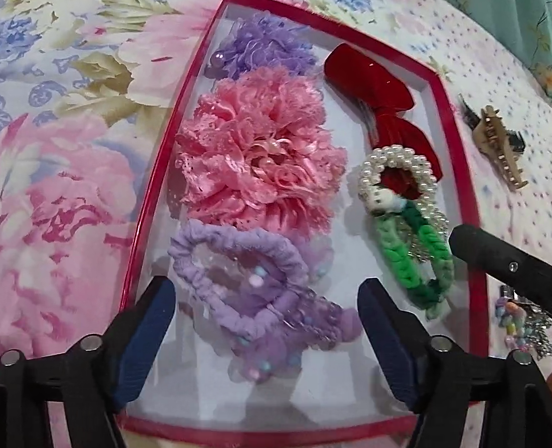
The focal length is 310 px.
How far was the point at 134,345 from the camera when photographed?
0.253 feet

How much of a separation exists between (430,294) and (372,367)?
0.059 m

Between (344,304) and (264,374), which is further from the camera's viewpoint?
(344,304)

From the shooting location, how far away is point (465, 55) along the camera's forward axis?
36.7 cm

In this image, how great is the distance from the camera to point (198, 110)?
5.50 inches

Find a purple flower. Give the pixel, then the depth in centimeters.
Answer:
[261,48], 18.0 centimeters

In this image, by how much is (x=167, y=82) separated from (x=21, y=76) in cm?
10.9

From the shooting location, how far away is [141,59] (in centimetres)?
17.4

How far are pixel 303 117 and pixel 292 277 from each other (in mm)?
78

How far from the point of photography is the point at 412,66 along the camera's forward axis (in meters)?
0.245

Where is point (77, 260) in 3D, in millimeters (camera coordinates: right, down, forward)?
(-94, 19, 124)

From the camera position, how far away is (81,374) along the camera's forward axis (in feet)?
0.194

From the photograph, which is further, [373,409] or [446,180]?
[446,180]

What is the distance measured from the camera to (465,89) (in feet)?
1.121

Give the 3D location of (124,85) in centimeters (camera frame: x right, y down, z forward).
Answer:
(-9.5, -8.6, 16.2)

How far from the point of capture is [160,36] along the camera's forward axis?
0.187 meters

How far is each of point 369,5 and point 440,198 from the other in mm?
269

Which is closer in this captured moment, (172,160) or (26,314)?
(26,314)

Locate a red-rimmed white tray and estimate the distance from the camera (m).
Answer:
(459, 152), 0.217 m

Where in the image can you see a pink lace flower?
(256, 157)

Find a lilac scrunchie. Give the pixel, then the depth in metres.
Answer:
[241,287], 0.134 metres
